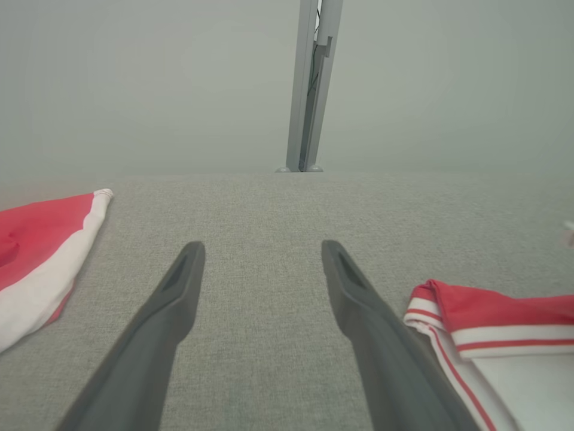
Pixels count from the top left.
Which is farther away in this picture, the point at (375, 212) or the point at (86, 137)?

The point at (86, 137).

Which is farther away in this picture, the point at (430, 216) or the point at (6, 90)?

The point at (6, 90).

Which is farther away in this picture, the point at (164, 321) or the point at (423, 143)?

The point at (423, 143).

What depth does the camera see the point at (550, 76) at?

64.3 cm.

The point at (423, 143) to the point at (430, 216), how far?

46.2 cm.

